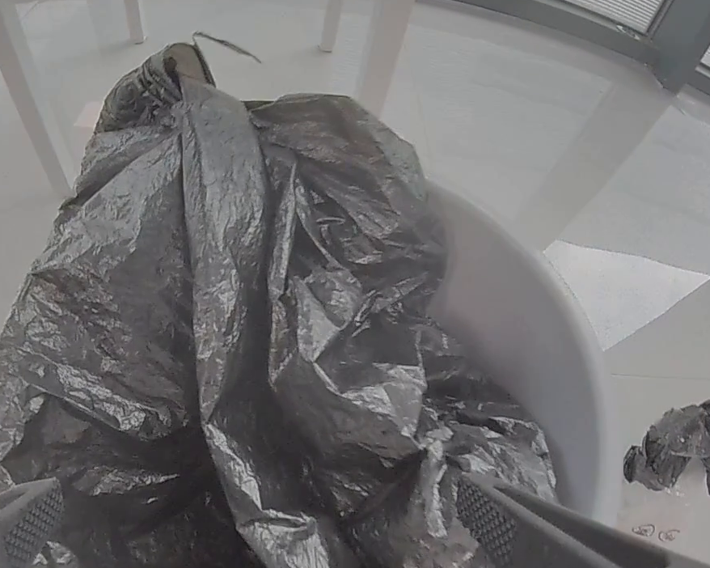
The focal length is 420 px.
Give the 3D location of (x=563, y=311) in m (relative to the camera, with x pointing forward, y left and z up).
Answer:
(0.174, -0.088, -0.011)

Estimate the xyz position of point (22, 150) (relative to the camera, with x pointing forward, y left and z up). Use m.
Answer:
(0.432, 0.439, 0.185)

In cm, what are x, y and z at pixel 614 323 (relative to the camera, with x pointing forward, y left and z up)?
(50.8, -33.2, -4.9)

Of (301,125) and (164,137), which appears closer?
(164,137)

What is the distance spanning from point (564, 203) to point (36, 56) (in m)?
0.907

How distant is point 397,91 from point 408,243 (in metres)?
0.574

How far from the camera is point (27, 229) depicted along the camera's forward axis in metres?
0.378

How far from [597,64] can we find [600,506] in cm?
113.4

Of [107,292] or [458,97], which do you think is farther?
[458,97]

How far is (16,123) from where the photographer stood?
45.6cm

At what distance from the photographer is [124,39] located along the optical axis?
23.63 inches

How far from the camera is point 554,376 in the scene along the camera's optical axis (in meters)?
0.180

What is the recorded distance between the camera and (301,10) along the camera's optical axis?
74.6cm

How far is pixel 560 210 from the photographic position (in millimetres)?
589

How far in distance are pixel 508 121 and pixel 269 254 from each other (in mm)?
666

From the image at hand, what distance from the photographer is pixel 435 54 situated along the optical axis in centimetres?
74.8

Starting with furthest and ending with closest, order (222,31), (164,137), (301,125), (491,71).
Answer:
(491,71)
(222,31)
(301,125)
(164,137)

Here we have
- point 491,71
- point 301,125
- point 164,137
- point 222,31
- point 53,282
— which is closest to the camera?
point 53,282

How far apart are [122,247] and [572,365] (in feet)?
0.592

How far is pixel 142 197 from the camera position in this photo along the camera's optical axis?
123 mm

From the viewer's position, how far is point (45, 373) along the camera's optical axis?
0.357 ft

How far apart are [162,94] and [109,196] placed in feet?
0.183
